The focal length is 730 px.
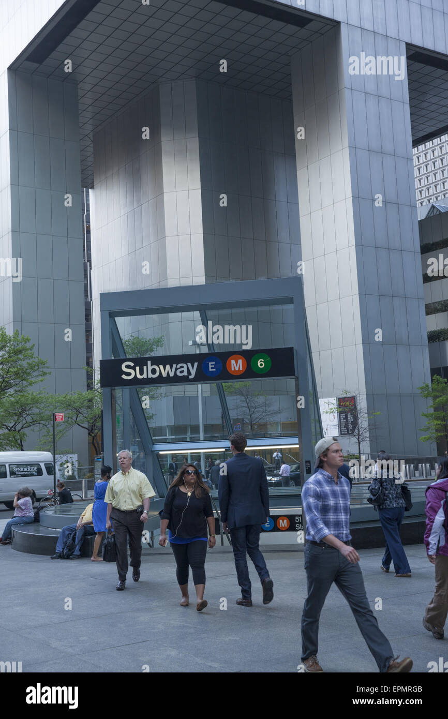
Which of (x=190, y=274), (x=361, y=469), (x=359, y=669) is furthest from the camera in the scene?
(x=190, y=274)

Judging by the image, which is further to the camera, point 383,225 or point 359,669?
point 383,225

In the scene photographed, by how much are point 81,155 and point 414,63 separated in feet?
78.7

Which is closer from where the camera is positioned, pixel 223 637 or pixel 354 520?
pixel 223 637

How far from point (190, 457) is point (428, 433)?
27.6 metres

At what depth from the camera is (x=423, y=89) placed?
46062 millimetres

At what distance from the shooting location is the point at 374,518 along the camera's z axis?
12867mm

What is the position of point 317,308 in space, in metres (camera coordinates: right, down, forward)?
(4.95, -2.73, 38.81)

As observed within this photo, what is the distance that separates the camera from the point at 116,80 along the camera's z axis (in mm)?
43125

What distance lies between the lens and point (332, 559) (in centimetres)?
548

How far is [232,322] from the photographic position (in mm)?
12914

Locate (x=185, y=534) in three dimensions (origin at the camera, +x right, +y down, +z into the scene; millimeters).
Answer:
(-418, 1918, 8039)

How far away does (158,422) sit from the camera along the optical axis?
13875 millimetres

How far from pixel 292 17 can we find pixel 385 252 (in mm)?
12714

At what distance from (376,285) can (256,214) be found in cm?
1130

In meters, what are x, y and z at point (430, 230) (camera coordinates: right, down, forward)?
(15.43, -9.62, 54.75)

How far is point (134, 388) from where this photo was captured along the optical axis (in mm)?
13758

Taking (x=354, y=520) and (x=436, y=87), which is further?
(x=436, y=87)

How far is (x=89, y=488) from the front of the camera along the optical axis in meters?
35.4

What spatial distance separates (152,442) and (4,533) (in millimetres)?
4384

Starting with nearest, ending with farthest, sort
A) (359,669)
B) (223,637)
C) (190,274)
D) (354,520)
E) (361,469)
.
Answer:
(359,669), (223,637), (354,520), (361,469), (190,274)

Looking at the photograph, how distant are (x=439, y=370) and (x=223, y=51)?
25.2 meters

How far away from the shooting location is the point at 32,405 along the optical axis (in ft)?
125
